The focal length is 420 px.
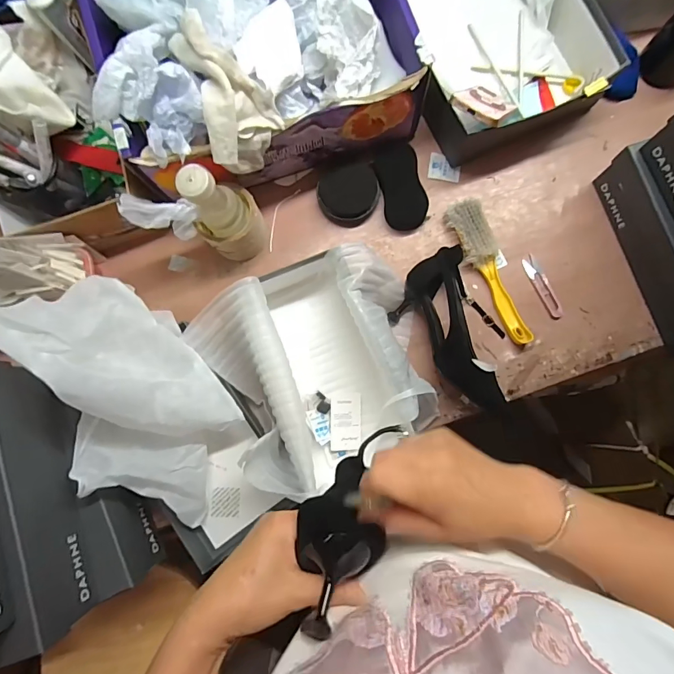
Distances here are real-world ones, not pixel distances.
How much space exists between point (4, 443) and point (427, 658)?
46.6cm

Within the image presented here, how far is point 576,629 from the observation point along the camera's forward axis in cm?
20.6

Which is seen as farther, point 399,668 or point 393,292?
point 393,292

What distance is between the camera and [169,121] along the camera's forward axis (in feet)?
1.668

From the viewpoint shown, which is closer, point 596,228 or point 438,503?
point 438,503

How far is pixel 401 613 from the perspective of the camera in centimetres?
27.4

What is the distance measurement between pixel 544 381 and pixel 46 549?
0.646m

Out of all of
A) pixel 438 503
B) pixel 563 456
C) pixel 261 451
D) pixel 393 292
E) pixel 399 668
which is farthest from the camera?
pixel 563 456

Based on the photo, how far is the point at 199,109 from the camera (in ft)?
1.607

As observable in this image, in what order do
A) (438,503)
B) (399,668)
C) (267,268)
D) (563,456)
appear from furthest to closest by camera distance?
(563,456)
(267,268)
(438,503)
(399,668)

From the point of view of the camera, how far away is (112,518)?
543 millimetres

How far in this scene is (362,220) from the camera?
0.646 metres

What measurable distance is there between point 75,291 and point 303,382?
1.003ft

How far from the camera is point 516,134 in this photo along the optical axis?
24.37 inches

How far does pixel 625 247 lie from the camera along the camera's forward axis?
605 mm

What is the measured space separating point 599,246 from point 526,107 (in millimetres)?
243

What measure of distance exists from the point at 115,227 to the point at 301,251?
0.273 meters

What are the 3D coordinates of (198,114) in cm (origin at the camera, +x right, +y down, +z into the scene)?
(-16.2, -26.3, 49.6)

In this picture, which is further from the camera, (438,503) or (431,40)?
(431,40)

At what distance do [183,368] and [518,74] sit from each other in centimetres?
66.1

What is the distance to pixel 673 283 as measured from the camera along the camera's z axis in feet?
1.777

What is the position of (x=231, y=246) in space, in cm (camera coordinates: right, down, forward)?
(-14.7, -13.0, 60.0)

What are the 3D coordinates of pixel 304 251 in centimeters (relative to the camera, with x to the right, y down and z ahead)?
(-4.9, -13.5, 65.3)
